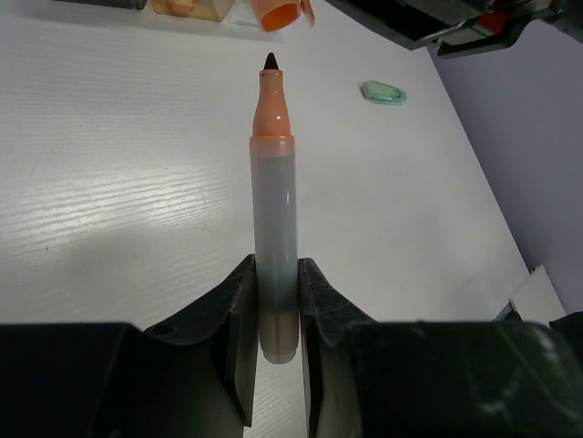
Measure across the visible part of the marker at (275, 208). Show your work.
Physical size ≈ 1.3 cm
Endpoints: (254, 209), (296, 208)
Apparent size = √((296 − 254)² + (209 − 208)²) = 42 px
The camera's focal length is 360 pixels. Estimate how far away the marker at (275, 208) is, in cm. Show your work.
Depth = focal length × physical size / apparent size = 360 × 1.3 / 42 = 11.1 cm
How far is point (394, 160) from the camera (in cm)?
47.2
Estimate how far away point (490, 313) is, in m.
0.495
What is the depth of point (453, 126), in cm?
63.5
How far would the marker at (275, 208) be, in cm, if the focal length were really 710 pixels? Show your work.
Depth = focal length × physical size / apparent size = 710 × 1.3 / 42 = 22.0 cm
